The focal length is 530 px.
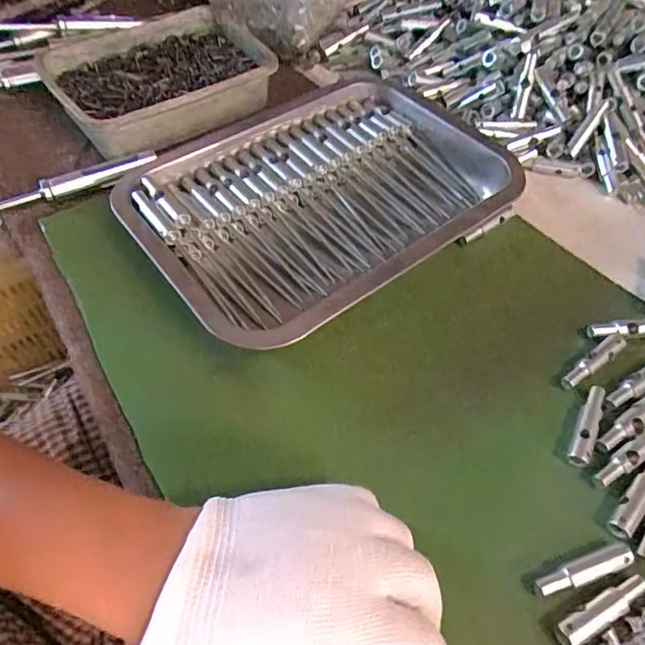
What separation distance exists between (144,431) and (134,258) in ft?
0.433

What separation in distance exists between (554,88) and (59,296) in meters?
0.412

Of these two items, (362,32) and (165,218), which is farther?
(362,32)

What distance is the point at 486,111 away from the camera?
43.8 cm

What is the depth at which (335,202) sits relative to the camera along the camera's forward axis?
0.407 metres

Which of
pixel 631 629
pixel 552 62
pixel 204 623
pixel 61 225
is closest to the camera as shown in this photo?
pixel 204 623

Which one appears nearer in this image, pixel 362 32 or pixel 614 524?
pixel 614 524

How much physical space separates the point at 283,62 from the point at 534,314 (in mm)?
347

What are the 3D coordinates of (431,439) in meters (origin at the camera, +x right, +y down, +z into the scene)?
(0.063, 0.068, 0.307)

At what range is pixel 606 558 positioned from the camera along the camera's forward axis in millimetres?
260

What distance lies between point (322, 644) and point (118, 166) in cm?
35.4

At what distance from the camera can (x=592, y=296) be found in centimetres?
36.3

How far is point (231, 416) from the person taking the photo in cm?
30.6

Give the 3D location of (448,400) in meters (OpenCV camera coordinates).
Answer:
(0.076, 0.047, 0.320)

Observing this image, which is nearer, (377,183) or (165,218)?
(165,218)

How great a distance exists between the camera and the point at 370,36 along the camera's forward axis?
50.3 centimetres

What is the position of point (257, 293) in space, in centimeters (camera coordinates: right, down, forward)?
(-4.4, -2.0, 35.8)

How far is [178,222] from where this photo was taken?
0.351 meters

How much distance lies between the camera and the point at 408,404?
12.47 inches

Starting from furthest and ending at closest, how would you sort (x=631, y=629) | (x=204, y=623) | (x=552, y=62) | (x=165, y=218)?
(x=552, y=62) → (x=165, y=218) → (x=631, y=629) → (x=204, y=623)

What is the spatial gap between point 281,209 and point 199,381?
14.7cm

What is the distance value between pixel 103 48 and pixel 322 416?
0.382 meters

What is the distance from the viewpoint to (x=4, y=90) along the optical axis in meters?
0.473
